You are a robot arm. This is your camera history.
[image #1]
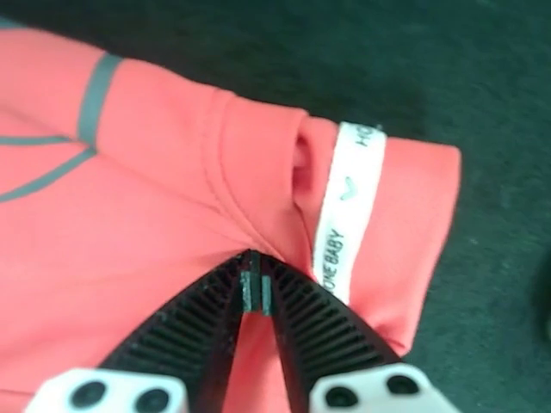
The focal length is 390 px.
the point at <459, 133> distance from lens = 11.0 centimeters
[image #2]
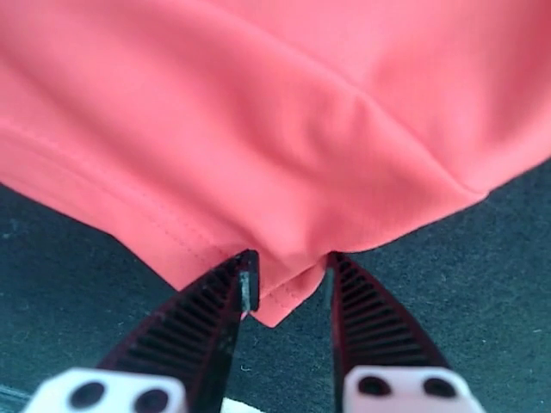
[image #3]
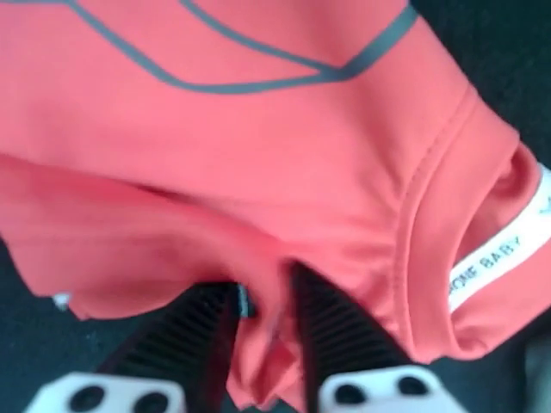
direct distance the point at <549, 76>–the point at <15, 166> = 16.6 centimeters
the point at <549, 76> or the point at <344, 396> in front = the point at <344, 396>
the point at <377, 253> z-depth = 12.4 centimeters
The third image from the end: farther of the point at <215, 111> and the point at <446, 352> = the point at <446, 352>
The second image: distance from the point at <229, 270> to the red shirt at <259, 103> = 5.0 centimeters
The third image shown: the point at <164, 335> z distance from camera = 9.0 centimeters
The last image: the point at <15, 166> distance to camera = 11.8 centimeters
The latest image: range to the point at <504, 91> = 12.3 centimeters
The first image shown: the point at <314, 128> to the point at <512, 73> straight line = 5.4 centimeters
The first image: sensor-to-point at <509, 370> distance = 14.4 centimeters
